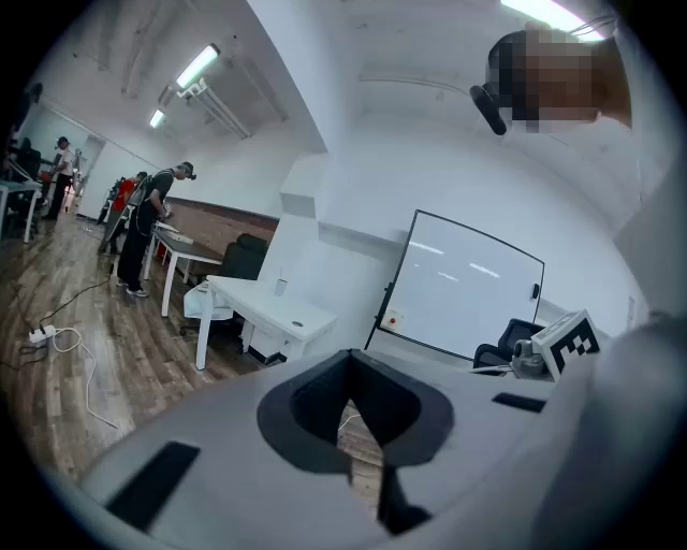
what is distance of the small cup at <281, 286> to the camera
About 113.2 centimeters.
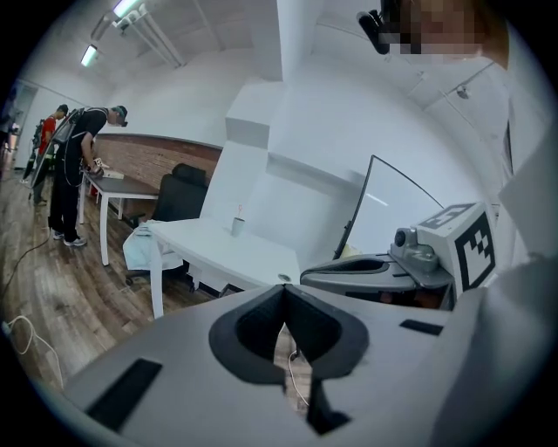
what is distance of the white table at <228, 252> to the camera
About 60.9 centimeters.
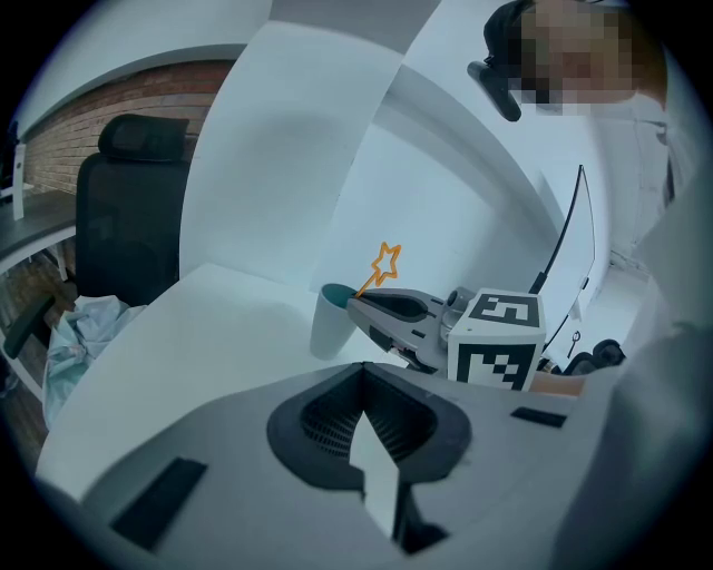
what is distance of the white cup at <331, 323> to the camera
About 24.0 centimeters.
